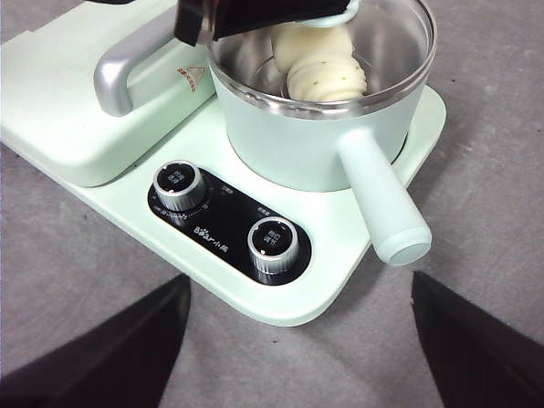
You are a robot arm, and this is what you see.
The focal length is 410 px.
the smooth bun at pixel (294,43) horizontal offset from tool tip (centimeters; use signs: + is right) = -0.4
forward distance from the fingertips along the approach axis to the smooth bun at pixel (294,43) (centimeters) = 22.4
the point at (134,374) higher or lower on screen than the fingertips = lower
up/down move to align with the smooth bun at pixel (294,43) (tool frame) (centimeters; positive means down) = -6.1
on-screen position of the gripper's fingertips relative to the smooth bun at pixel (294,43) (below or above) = below
